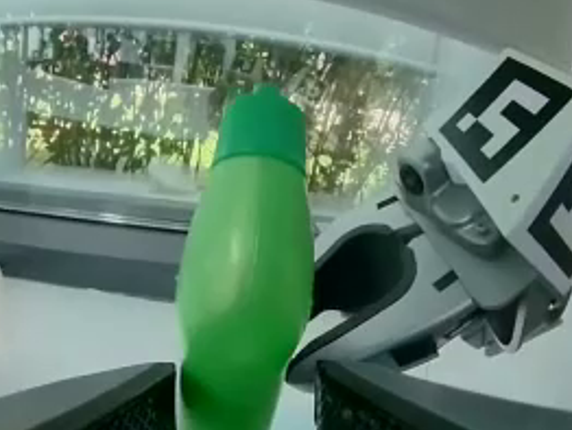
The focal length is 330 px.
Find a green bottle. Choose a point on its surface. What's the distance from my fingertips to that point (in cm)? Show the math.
Where the fingertips would meet: at (277, 357), depth ~ 11.0 cm
Green bottle: at (245, 265), depth ~ 8.5 cm
Forward = object depth - fingertip depth = 8.5 - 11.0 = -2.5 cm
Right of the fingertips ~ -1.1 cm
Down from the fingertips ~ -3.8 cm
Distance = sqrt(forward**2 + right**2 + down**2) = sqrt((-2.5)**2 + (-1.1)**2 + (-3.8)**2) = 4.7 cm
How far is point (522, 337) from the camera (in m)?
0.120
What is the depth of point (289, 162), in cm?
9.8
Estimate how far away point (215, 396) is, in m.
0.091
